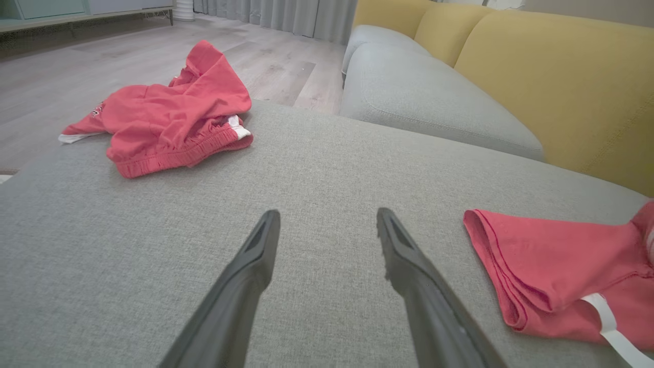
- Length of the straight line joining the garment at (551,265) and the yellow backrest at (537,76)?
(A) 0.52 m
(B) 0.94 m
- (B)
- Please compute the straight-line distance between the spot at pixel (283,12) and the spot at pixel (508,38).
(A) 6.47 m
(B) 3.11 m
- (B)
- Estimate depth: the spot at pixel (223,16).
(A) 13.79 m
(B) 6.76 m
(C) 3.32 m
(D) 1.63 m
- (C)
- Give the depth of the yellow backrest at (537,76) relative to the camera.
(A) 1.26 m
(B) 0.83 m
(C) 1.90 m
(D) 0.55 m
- (B)
